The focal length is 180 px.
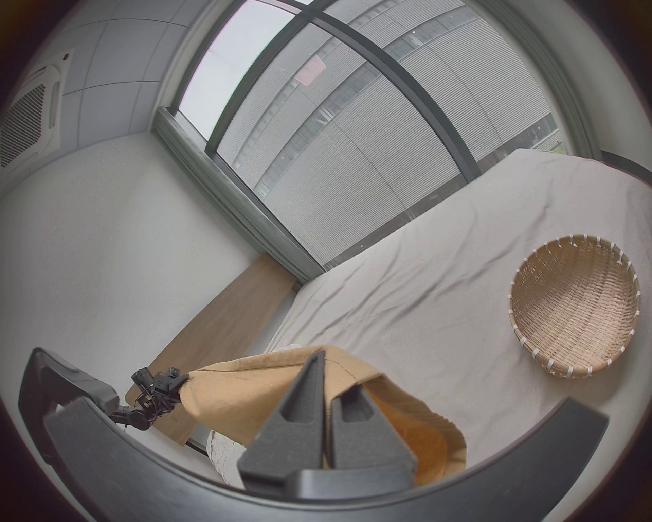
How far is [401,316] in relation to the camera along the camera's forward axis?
0.520 meters

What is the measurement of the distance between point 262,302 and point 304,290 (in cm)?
38.0

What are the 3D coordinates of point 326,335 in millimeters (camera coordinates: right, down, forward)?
(5, 323, 743)

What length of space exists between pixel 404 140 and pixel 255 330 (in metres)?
1.639

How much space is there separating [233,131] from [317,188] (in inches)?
37.51

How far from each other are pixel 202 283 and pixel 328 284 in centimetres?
89.8

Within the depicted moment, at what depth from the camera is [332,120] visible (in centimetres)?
101.3

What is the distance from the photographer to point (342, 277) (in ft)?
3.791

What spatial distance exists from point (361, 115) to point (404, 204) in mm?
682

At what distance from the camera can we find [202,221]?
1294 millimetres

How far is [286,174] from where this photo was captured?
1.324 m

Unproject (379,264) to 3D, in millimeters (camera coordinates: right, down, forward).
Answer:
(294, 11, 920)

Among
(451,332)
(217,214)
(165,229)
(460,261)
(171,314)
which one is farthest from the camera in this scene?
(217,214)

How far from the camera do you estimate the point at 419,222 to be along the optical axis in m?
0.941

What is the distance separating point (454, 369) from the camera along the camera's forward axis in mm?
279

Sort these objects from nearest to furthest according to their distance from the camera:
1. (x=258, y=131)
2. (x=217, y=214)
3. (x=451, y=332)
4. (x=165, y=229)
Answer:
(x=451, y=332)
(x=165, y=229)
(x=258, y=131)
(x=217, y=214)

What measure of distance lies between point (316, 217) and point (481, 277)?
4.067 feet

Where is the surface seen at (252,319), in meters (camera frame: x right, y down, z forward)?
(-0.522, 0.410, 1.175)

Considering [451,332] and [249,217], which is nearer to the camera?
[451,332]

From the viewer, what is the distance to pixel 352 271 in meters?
1.113

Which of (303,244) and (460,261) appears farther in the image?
(303,244)

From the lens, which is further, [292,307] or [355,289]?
[292,307]

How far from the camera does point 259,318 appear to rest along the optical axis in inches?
47.83
